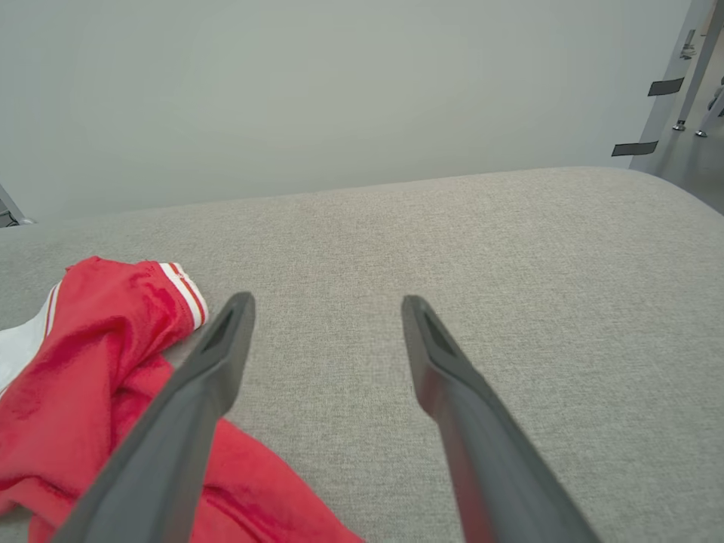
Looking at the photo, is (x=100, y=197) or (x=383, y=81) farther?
(x=100, y=197)

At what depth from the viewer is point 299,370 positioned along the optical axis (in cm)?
23.4

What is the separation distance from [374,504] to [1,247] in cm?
50.5

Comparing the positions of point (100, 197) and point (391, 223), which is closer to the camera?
point (391, 223)

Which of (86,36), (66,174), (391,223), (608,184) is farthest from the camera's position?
(66,174)

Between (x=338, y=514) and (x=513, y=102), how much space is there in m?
0.60

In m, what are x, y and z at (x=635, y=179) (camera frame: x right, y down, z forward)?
(0.293, -0.099, 0.429)

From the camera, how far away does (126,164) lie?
0.62m

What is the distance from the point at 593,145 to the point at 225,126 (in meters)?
0.59

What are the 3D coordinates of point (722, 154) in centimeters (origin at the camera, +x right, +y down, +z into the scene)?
(128.1, -41.5, 141.6)

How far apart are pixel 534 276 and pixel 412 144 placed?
15.15 inches

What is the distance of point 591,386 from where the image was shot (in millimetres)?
225

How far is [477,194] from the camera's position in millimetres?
405

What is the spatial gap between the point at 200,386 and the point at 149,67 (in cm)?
63.1

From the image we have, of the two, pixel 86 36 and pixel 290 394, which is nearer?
pixel 290 394

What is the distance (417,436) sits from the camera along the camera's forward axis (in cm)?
20.4

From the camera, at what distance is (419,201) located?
0.40m

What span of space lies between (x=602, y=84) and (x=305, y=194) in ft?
1.54

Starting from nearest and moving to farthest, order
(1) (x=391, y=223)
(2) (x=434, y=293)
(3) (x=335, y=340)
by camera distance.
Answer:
(3) (x=335, y=340), (2) (x=434, y=293), (1) (x=391, y=223)

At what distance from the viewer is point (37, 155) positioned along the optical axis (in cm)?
60.5

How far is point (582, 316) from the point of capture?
10.41 inches

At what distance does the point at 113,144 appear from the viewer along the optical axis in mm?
596

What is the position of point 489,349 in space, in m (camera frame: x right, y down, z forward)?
(0.080, 0.049, 0.244)
